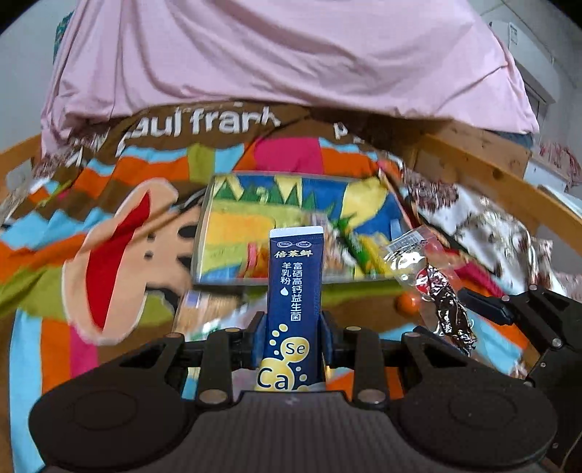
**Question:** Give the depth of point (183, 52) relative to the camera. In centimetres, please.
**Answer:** Around 54cm.

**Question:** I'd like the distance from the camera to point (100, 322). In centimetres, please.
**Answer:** 25cm or so.

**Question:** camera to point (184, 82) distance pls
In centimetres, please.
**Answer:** It's 54cm away.

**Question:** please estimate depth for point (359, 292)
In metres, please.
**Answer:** About 0.36m.

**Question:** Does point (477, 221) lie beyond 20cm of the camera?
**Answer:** yes

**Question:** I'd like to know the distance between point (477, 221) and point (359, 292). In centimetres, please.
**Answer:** It comes to 28cm.

